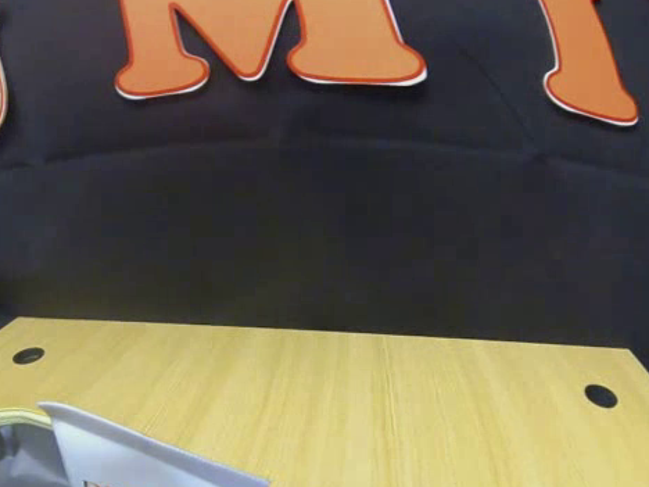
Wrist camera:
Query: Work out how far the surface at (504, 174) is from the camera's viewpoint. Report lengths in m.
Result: Looks like 0.498 m.
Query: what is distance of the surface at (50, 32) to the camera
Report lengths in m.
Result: It's about 0.443 m away.
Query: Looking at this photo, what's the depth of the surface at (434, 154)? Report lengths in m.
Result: The surface at (434, 154) sits about 0.497 m away.
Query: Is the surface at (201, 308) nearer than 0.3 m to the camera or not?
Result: Nope
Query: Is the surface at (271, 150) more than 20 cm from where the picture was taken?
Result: Yep
